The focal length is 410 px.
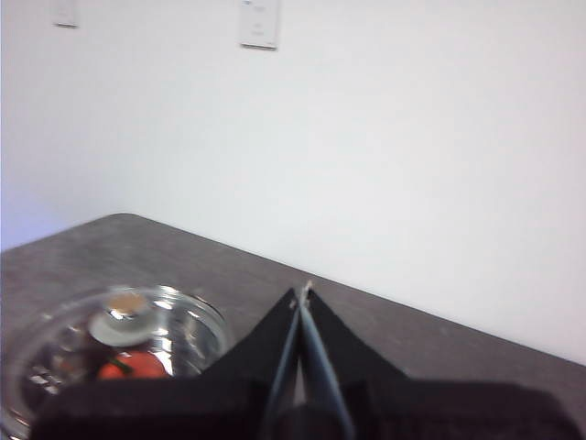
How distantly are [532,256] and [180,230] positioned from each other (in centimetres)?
79.7

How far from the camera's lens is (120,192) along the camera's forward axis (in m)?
1.14

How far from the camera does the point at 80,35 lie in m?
1.02

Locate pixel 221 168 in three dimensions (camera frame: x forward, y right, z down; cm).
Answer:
(97.3, -18.7, -11.9)

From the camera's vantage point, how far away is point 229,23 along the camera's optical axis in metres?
0.84

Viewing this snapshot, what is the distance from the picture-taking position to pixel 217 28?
85.6 centimetres

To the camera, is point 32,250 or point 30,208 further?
point 30,208

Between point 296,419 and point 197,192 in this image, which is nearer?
point 296,419

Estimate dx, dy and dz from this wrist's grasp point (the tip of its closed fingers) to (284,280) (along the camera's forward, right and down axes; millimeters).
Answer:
(756, -34, 109)

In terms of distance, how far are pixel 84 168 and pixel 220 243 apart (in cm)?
47.9

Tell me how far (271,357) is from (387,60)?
0.74m

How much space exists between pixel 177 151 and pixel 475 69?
68.1 centimetres

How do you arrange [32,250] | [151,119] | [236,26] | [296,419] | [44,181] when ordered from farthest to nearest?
[44,181] > [151,119] > [32,250] > [236,26] > [296,419]

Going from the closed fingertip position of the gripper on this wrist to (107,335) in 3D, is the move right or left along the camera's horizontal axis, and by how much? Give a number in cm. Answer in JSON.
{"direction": "left", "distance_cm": 20.2}

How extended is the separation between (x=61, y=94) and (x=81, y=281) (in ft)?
1.92

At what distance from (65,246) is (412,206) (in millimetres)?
758

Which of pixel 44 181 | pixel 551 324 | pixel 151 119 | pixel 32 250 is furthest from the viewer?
pixel 44 181

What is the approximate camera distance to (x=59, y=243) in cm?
93.4

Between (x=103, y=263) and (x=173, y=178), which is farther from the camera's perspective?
(x=173, y=178)

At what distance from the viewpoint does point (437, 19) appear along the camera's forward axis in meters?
0.68

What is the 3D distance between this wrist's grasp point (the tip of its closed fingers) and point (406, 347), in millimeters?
654

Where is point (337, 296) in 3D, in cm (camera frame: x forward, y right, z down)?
(85.5, 7.7, 16.2)

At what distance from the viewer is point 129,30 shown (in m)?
0.95

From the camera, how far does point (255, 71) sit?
2.789 ft

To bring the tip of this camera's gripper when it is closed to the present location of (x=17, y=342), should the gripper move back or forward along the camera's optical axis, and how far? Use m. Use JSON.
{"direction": "forward", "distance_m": 0.328}

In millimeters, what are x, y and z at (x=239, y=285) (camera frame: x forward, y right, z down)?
(856, -126, 139)

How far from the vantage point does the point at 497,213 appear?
0.73m
